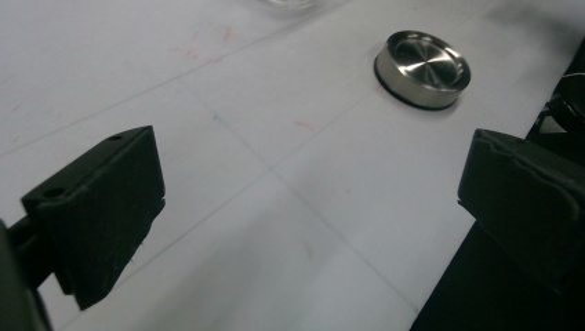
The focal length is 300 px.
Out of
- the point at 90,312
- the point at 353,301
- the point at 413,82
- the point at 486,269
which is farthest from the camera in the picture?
the point at 413,82

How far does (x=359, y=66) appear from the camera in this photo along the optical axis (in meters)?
0.241

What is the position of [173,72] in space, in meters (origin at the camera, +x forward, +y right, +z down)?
(0.199, -0.079, -0.062)

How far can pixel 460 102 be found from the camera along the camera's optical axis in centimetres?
24.3

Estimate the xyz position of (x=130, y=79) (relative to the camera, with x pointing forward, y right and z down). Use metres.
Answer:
(0.189, -0.102, -0.055)

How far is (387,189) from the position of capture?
180 mm

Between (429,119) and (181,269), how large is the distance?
196 mm

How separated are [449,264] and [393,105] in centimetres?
11.7

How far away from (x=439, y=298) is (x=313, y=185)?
86 mm

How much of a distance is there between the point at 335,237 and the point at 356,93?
0.117 metres

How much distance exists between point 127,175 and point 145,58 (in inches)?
6.35

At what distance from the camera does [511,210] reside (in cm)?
6.9

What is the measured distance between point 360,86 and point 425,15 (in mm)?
151

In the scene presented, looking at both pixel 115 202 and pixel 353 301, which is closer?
pixel 115 202

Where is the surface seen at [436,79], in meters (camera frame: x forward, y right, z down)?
(0.221, 0.108, -0.064)

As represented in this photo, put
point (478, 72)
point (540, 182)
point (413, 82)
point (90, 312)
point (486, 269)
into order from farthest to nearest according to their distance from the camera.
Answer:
1. point (478, 72)
2. point (413, 82)
3. point (486, 269)
4. point (90, 312)
5. point (540, 182)

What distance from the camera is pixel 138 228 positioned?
74 mm

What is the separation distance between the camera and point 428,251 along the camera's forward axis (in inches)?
6.40

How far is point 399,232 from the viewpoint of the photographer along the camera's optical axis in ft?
0.543

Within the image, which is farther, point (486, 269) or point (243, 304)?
point (486, 269)

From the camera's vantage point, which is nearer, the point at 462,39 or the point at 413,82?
the point at 413,82

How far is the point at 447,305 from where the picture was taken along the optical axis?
149 mm

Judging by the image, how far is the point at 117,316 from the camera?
11.9 cm
